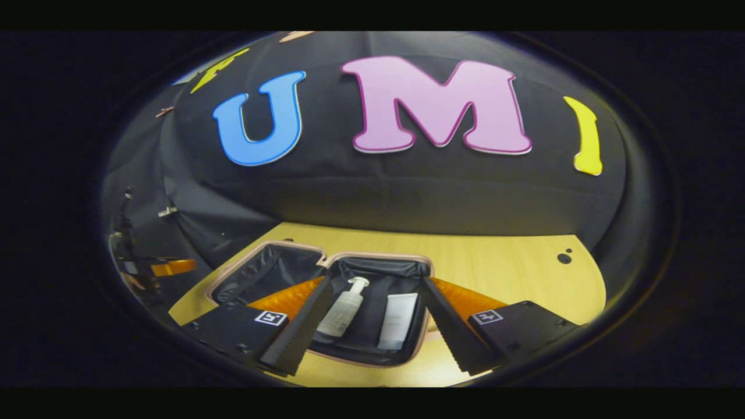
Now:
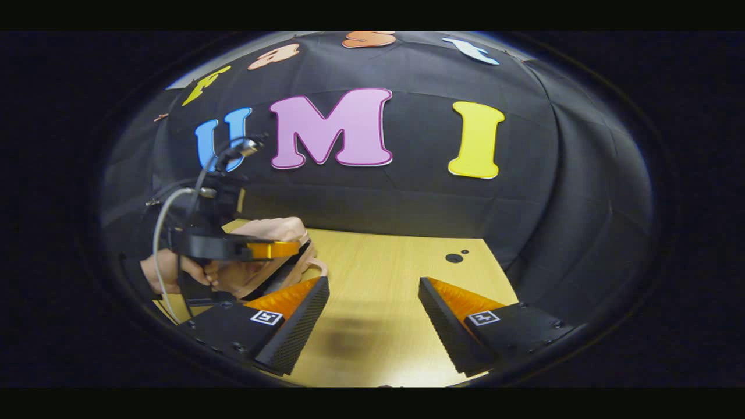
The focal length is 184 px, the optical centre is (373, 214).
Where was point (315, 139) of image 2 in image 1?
[431, 110]
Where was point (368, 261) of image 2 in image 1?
[494, 275]
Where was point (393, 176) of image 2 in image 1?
[526, 168]
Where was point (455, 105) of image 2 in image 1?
[565, 98]
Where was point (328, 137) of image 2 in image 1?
[452, 110]
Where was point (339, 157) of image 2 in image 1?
[468, 138]
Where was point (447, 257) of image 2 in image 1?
[558, 258]
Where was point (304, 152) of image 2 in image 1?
[414, 128]
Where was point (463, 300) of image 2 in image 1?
on the gripper
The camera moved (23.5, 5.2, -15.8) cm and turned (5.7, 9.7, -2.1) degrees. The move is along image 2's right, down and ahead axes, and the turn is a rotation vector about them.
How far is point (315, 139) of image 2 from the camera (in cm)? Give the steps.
In image 1: (431, 110)
Lens distortion: too large to triangulate
Estimated depth ~ 47.8 cm
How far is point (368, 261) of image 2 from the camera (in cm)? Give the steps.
In image 1: (494, 275)
Lens distortion: too large to triangulate
Estimated depth ~ 53.0 cm
